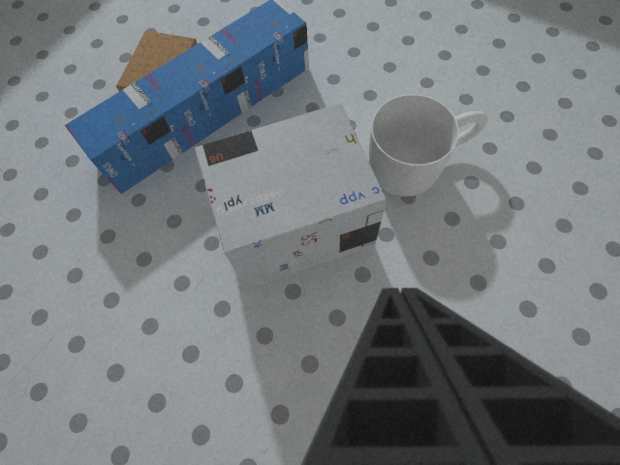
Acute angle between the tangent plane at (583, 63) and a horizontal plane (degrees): 0
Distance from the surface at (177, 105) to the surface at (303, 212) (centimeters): 17.9
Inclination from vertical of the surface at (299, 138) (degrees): 90
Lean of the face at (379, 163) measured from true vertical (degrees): 2
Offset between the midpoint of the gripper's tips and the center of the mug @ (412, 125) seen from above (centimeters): 21.7
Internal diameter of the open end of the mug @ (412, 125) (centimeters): 7.4
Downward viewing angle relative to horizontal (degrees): 67
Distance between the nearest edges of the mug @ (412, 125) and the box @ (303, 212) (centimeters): 2.2
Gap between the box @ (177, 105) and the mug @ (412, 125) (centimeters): 12.5
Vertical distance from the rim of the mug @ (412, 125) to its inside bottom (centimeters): 5.9
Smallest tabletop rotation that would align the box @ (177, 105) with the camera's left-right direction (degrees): 40
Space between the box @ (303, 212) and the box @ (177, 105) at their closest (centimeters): 7.3
